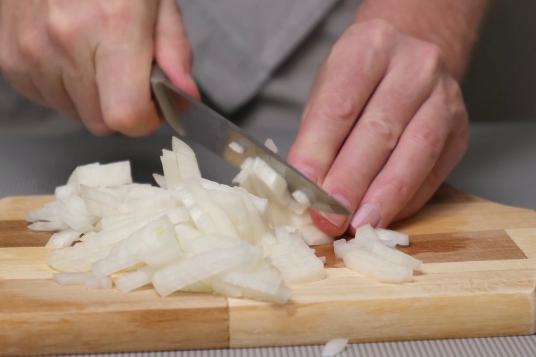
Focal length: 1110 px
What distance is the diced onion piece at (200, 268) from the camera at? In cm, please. 50.9 cm
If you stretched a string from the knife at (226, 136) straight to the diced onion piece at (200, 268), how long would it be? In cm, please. 10.5 cm
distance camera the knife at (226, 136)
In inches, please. 23.4 in
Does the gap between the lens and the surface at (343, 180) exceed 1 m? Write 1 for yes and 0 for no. 0
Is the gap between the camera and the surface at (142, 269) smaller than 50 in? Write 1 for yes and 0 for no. 1
